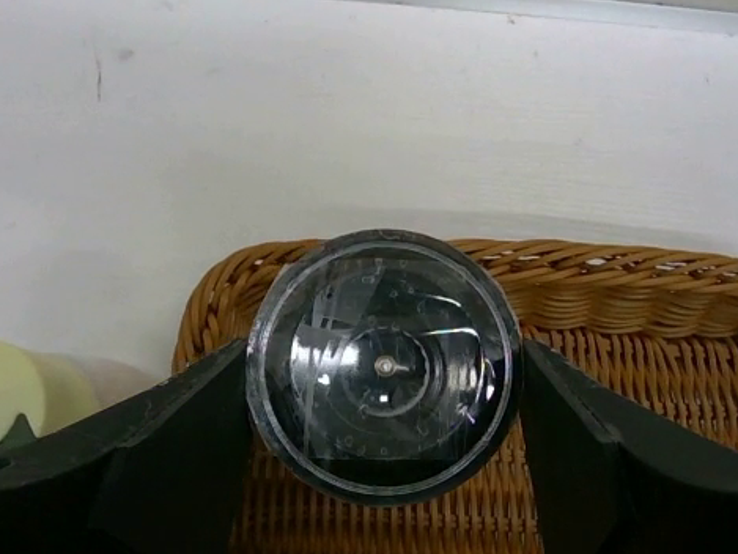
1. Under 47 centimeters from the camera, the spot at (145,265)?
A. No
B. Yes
B. Yes
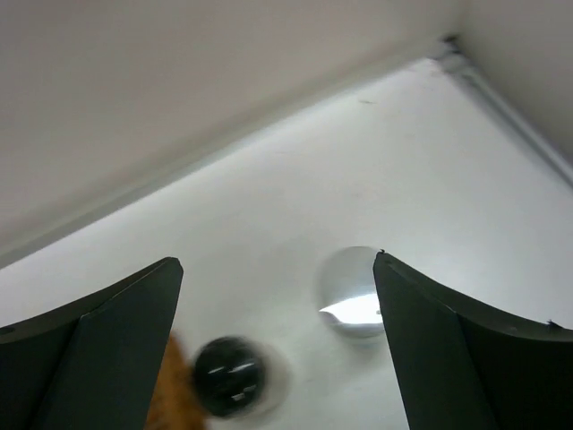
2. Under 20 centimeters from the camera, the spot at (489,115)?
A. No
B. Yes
A. No
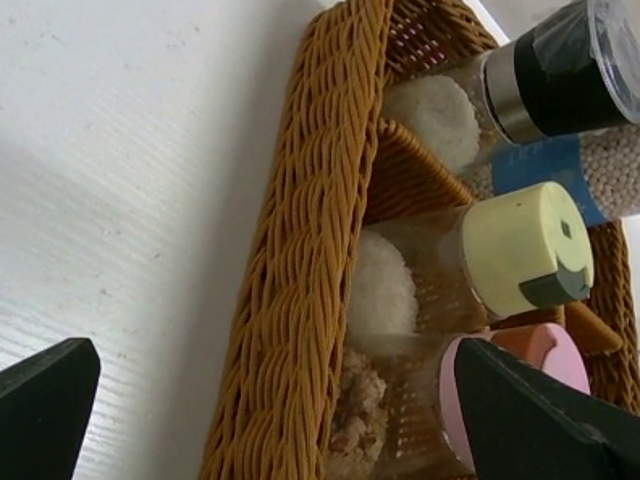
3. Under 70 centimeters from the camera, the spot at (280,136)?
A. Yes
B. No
A. Yes
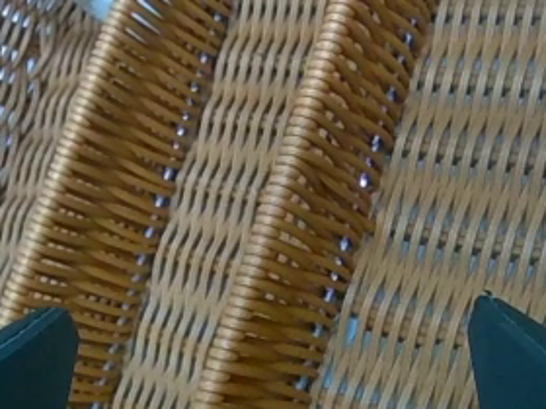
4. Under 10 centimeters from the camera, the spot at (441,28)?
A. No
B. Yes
A. No
